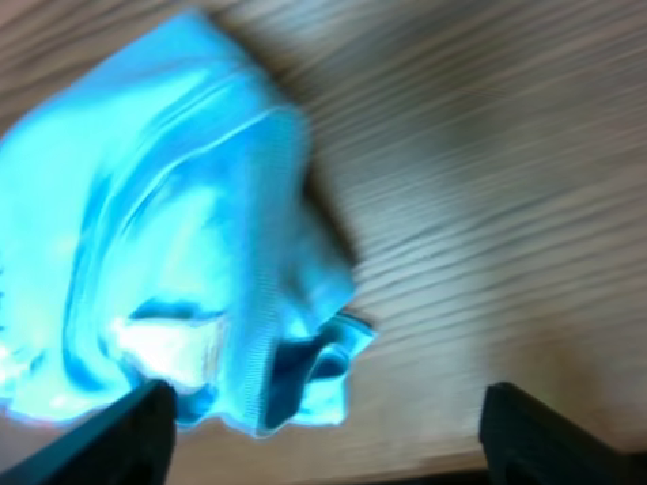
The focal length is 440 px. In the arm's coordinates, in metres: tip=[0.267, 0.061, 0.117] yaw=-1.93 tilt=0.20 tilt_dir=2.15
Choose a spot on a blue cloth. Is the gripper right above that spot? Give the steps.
Blue cloth: pixel (124, 258)
Going straight down, the gripper lands at: (362, 169)
Error right in the image ≈ -0.091 m
Error up in the image ≈ -0.020 m
Image right, in the arm's axes = (cos(yaw), sin(yaw)) = (cos(-1.93), sin(-1.93)) = (-0.352, -0.936)
Image up, in the arm's axes = (-sin(yaw), cos(yaw)) = (0.936, -0.352)
Move = error right * image right + error up * image up = -0.091 * (-0.352, -0.936) + (-0.020) * (0.936, -0.352) = (0.013, 0.092) m
New position = tip + move = (0.267, 0.061) + (0.013, 0.092) = (0.280, 0.153) m
Length of the move = sqrt(0.013^2 + 0.092^2) = 0.093 m
Lined up (within 0.02 m)? 0.093 >= 0.02, so no
